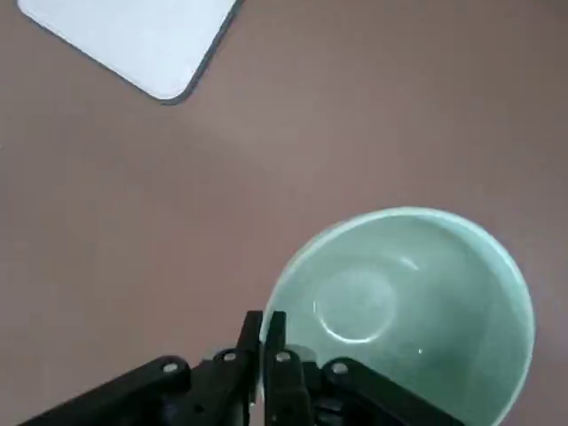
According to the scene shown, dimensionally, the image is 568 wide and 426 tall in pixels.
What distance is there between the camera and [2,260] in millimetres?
537

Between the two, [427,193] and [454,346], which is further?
[427,193]

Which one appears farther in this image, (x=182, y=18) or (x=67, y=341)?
(x=67, y=341)

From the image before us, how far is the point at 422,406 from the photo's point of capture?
8.6 centimetres

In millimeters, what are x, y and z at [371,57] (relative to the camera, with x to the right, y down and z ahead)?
(109, -204, 435)

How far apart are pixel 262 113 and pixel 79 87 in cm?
28.1

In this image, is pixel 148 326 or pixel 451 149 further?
pixel 148 326

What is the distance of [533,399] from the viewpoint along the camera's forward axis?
0.420m

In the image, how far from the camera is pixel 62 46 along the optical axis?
504 millimetres

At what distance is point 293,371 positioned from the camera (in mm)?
101

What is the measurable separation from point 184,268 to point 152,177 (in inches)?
5.44

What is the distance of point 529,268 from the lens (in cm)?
41.5

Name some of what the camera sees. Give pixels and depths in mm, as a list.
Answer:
- small mint-green bowl (404,307): 185 mm

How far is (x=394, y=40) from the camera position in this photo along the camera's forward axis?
1.409ft

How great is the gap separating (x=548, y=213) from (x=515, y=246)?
5.4cm

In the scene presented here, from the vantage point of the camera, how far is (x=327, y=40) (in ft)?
1.453

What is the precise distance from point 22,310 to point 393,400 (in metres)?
0.635

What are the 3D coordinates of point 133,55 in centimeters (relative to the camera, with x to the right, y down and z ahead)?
(-21.4, -22.9, 48.1)
